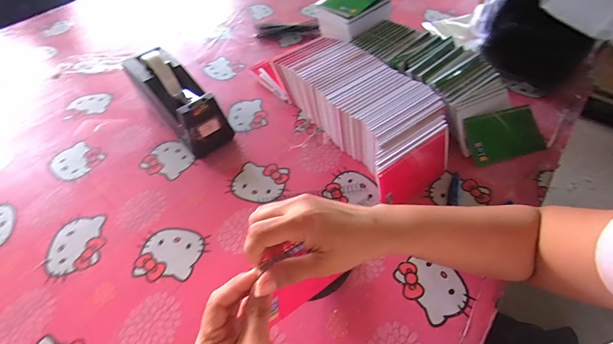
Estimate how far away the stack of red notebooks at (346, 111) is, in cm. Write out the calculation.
Endpoints: (275, 57), (421, 202)
Actual size ≈ 34.9 cm
Size in pixels = √((421 − 275)² + (202 − 57)²) = 206 px
Focal length ≈ 300 px
Depth = focal length × actual size / size in pixels = 300 × 34.9 / 206 = 50.8 cm
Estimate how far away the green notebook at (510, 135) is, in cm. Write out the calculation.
Endpoints: (466, 146), (538, 128)
Actual size ≈ 12.0 cm
Size in pixels = √((538 − 466)² + (146 − 128)²) = 74 px
Depth = focal length × actual size / size in pixels = 300 × 12.0 / 74 = 48.6 cm
